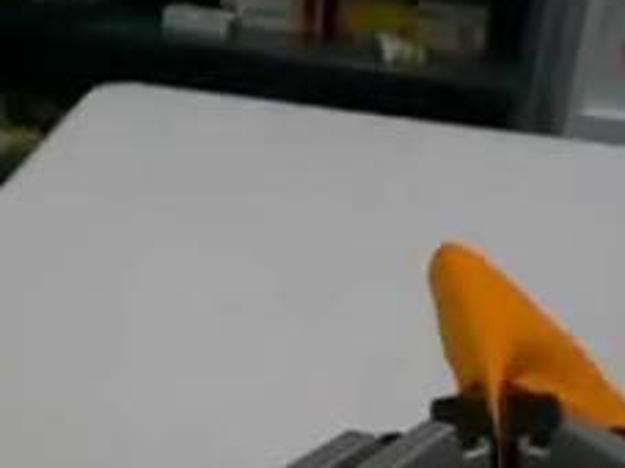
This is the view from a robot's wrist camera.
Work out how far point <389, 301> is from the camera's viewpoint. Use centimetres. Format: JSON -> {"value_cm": 46.4}
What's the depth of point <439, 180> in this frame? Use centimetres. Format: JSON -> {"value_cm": 58.5}
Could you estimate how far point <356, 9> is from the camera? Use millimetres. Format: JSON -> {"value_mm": 1869}
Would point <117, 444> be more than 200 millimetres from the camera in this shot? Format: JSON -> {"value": true}
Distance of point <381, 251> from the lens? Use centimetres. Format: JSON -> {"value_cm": 50.3}
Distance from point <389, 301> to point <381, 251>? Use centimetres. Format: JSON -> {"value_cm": 4.6}
